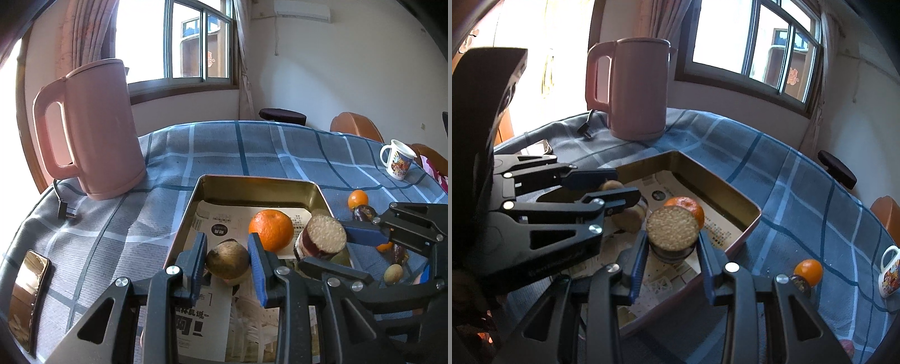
**Question:** how far away is the small brown round fruit near x=227, y=263 from the camera in this shot
**Answer:** 3.9 inches

**Question:** depth from camera for the large orange near x=271, y=230
**Answer:** 6.1 inches

**Question:** How far back from the lens is the blue checked tablecloth near x=252, y=146?
**Answer:** 13.9 inches

**Question:** How far does the tray near x=260, y=183 lie from the point of view of this shot?
**Answer:** 8.3 inches

**Question:** How far from the camera would you say the small orange near x=357, y=199 is?
**Answer:** 8.1 inches

**Question:** i need the depth for the dark wrinkled fruit near x=364, y=213
**Answer:** 7.1 inches

